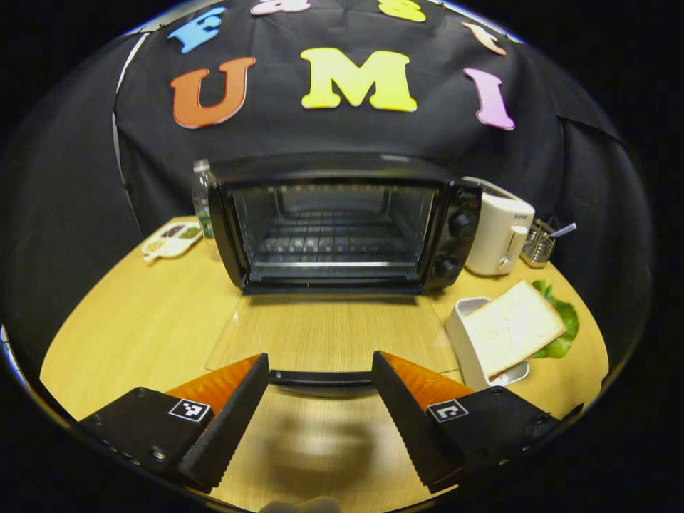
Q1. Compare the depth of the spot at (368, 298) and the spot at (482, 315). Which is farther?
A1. The spot at (368, 298).

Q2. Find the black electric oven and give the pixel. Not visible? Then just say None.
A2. (341, 224)

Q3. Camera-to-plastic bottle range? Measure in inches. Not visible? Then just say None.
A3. Depth: 12.2 in.

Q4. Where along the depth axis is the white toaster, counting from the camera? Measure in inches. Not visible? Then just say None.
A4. I'd say 11.5 in.

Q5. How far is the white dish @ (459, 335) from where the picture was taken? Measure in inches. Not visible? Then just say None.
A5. Approximately 8.8 in.

